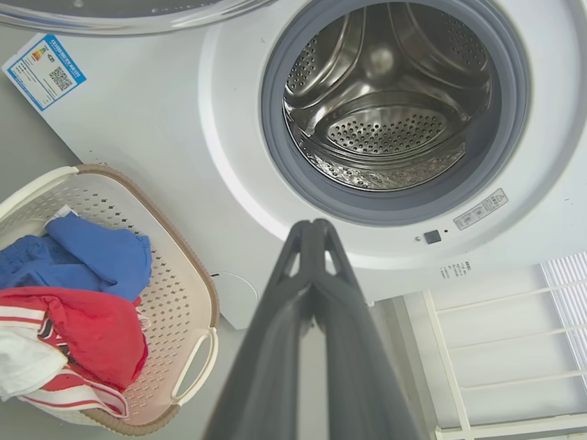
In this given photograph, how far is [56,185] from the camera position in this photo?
0.424 metres

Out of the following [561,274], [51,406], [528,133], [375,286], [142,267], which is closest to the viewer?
[51,406]

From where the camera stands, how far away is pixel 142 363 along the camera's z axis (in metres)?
0.516

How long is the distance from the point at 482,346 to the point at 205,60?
204.3cm

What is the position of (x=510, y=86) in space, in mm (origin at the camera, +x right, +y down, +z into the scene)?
(262, -161, 381)

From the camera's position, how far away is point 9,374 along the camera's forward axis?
311 mm

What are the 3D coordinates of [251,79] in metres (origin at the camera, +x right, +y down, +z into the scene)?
(-0.055, -0.184, 0.449)

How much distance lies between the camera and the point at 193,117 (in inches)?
18.76

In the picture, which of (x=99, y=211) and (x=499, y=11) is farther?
(x=99, y=211)

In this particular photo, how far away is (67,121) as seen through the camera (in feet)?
1.725

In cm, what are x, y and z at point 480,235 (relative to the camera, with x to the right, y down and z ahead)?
(29.2, 2.4, 51.0)

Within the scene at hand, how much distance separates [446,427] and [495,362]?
0.472 meters

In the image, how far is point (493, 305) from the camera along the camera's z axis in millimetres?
1807

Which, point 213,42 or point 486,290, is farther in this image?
point 486,290

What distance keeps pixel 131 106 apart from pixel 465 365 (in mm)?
2081

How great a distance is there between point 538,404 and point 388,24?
6.552 feet

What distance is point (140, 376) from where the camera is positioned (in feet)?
1.686

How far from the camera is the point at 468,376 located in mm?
1859

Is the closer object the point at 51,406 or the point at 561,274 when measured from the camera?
the point at 51,406

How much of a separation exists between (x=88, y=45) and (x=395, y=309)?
178.0 cm

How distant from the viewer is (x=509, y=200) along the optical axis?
468 mm

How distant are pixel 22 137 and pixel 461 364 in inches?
84.38

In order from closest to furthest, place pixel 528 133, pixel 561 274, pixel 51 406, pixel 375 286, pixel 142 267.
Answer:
pixel 51 406 < pixel 528 133 < pixel 142 267 < pixel 375 286 < pixel 561 274
